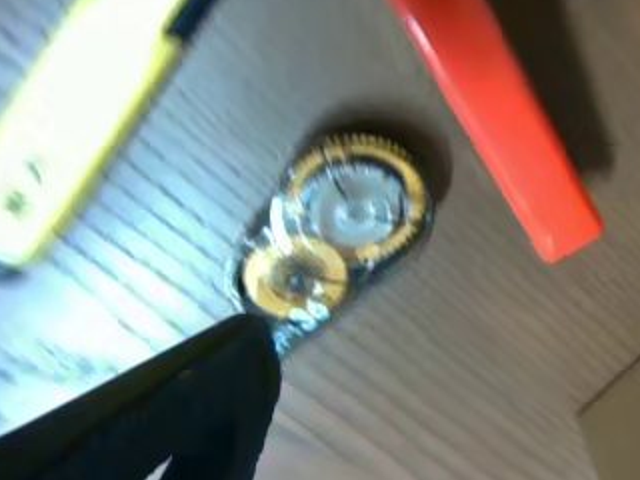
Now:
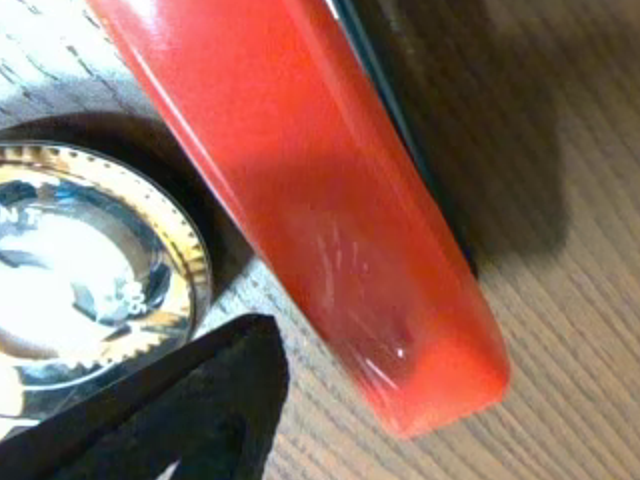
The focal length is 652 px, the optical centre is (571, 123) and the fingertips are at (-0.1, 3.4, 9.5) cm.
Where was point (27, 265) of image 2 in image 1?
[354, 194]
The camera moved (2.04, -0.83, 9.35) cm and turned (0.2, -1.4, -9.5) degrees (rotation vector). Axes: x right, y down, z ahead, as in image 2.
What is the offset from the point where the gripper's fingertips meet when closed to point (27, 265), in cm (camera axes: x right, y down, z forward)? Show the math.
Match in image 1: (354, 194)
Lens distortion: small
Corrected for the turn = (354, 194) rotated by (-0.2, 1.4, 9.5) degrees = (363, 161)
Disparity in x = 363 - 27 = 336 px
Pixels from centre = 363 - 571 = -208 px
Depth = (focal length * move right - pixels from centre * move ahead) / disparity = (652 * 2.04 - (-208) * 9.35) / 336 = (1330.08 - (-1944.8)) / 336 = 3274.88 / 336 = 9.7 cm
Right of the camera = (x - centre x) * depth / focal length = (27 - 571) * 9.7 / 652 = -8.1 cm
Down from the camera = (y - centre y) * depth / focal length = (265 - 123) * 9.7 / 652 = 2.1 cm
Offset = (right, down, depth) - fingertips = (-8.1, 2.1, 9.7) - (-0.1, 3.4, 9.5) = (-8.0, -1.3, 0.2) cm
Would closing now pinch that exact spot? no
